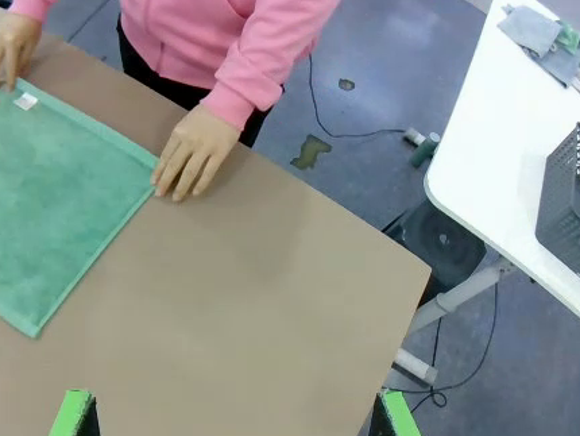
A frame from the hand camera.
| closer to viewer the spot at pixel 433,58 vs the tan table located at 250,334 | The tan table located at 250,334 |
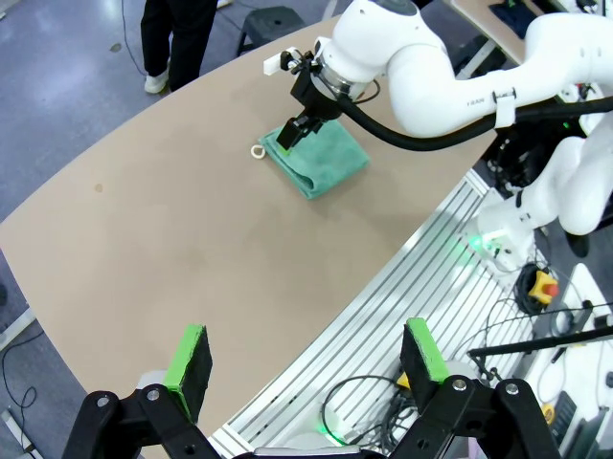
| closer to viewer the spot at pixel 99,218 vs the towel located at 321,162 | The spot at pixel 99,218 |
